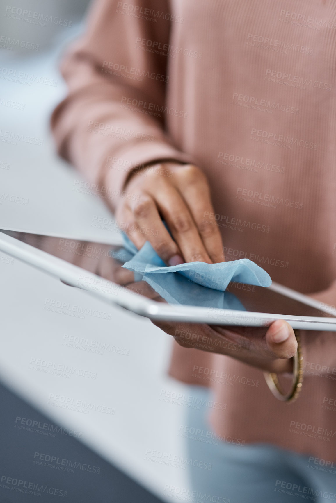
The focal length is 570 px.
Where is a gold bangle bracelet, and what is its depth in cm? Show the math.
Position in the image: (296, 377)
Endpoints: (279, 399), (298, 331)
Size in pixels = √((298 - 279)² + (399 - 331)²) = 71 px
Physical size ≈ 6.7 cm
Depth = focal length × physical size / size in pixels = 570 × 6.7 / 71 = 53.8 cm
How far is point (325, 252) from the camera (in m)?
0.609
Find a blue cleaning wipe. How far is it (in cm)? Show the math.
Position in the image: (196, 269)
Endpoints: (125, 262), (270, 279)
Size in pixels = √((270 - 125)² + (279 - 262)²) = 146 px
Physical size ≈ 12.5 cm
Depth = focal length × physical size / size in pixels = 570 × 12.5 / 146 = 48.8 cm
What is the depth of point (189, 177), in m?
0.583
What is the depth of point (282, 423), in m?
0.652
